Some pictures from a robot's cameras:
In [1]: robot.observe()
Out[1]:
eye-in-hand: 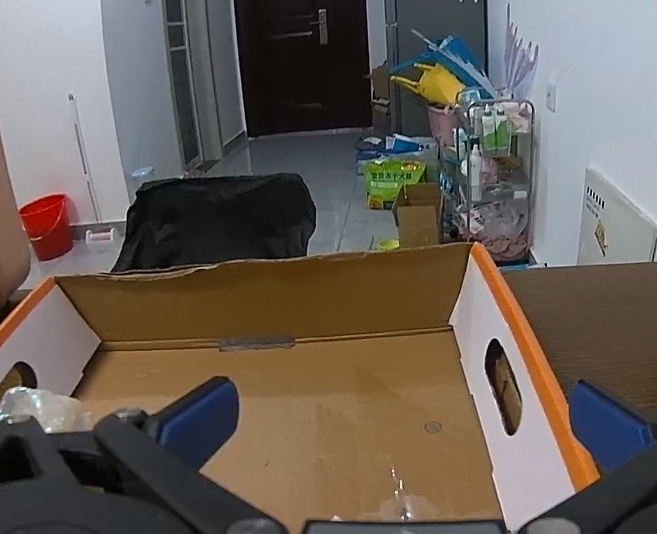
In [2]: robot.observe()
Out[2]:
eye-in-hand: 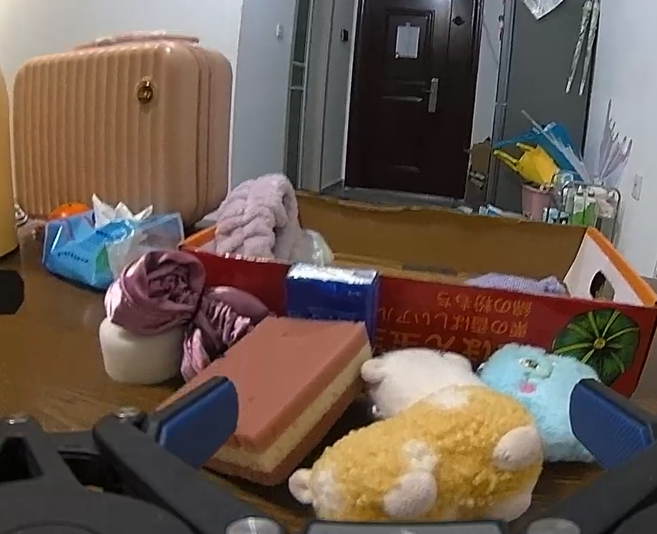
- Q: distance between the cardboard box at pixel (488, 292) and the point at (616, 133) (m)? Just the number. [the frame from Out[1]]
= 0.990
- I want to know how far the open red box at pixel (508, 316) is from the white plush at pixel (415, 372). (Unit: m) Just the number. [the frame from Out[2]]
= 0.087
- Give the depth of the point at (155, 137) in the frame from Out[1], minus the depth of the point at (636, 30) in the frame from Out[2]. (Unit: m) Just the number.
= 1.377
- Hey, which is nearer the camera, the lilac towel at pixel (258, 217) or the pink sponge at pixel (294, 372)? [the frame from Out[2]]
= pink sponge
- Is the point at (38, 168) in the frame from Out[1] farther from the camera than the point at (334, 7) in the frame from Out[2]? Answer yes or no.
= no
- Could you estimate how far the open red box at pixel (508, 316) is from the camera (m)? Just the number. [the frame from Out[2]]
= 0.304
